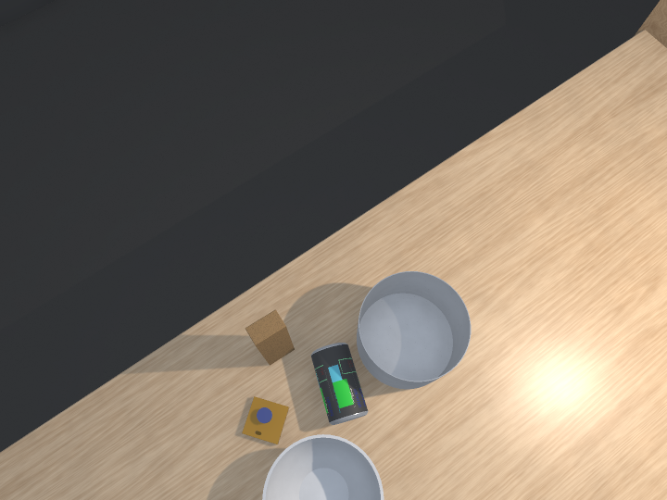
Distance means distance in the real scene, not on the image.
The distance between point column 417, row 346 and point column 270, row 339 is 29.1 centimetres.
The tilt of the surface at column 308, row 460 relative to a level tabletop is 49 degrees.
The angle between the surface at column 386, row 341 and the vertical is 90 degrees.
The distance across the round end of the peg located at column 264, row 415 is 2.5 centimetres.
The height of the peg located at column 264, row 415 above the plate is 1.1 centimetres.
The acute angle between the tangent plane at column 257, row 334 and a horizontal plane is 0 degrees.
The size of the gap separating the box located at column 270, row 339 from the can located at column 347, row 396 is 3.4 centimetres.
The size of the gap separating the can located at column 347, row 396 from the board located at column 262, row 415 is 6.0 centimetres.
